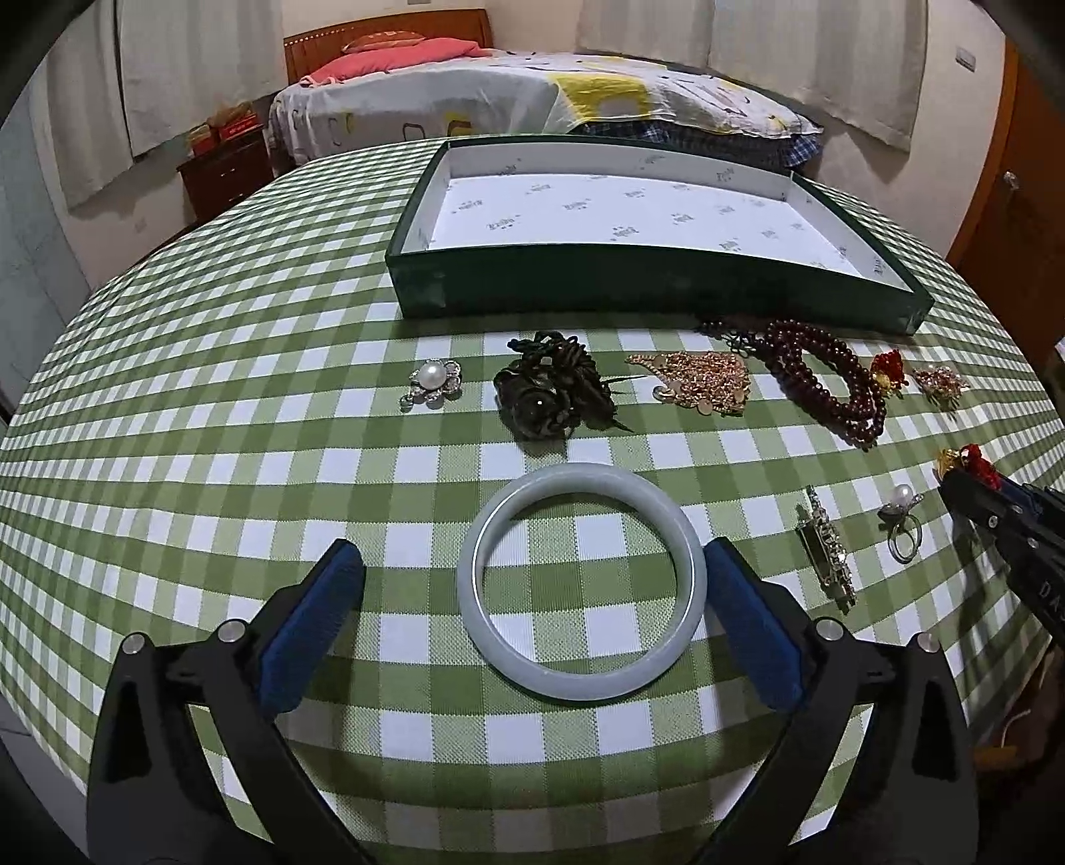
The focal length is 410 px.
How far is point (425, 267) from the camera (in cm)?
15.3
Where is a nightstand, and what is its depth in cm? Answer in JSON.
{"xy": [223, 178], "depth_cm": 124.1}
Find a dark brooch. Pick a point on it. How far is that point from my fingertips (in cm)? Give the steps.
Where the fingertips would meet: at (531, 535), depth ≈ 13.1 cm
Dark brooch: at (552, 388), depth ≈ 13.9 cm
Ahead = object depth - fingertip depth = 13.9 - 13.1 = 0.8 cm
Right of the fingertips ≈ 0.7 cm
Down from the fingertips ≈ -4.8 cm
Total distance = √(ahead² + right² + down²) = √(0.8² + 0.7² + (-4.8)²) = 4.9 cm
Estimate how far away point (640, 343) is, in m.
0.168
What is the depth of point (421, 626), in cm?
10.1
